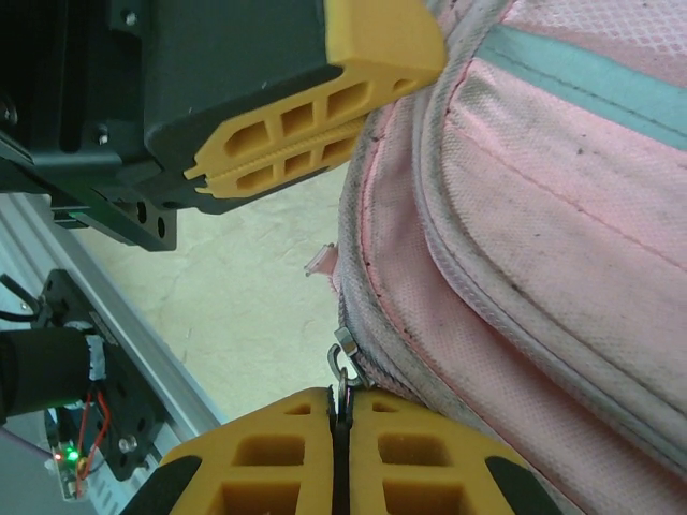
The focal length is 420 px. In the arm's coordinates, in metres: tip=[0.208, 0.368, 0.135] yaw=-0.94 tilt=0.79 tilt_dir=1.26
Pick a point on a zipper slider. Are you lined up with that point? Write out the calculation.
Zipper slider: at (347, 343)
Going straight down, the gripper lands at: (477, 360)
Gap right in the picture ≈ 0.003 m
Gap up in the picture ≈ 0.014 m
Picture right, in the arm's axes = (cos(yaw), sin(yaw)) = (cos(-0.94), sin(-0.94)) = (0.590, -0.808)
Picture up, in the arm's axes = (-sin(yaw), cos(yaw)) = (0.808, 0.590)
Move = gap right · picture right + gap up · picture up = 0.003 · (0.590, -0.808) + 0.014 · (0.808, 0.590) = (0.013, 0.006) m
New position = tip + move = (0.208, 0.368) + (0.013, 0.006) = (0.221, 0.374) m
Distance to move = √(0.013² + 0.006²) = 0.014 m
Lined up (within 0.02 m)? 0.014 < 0.02, so yes
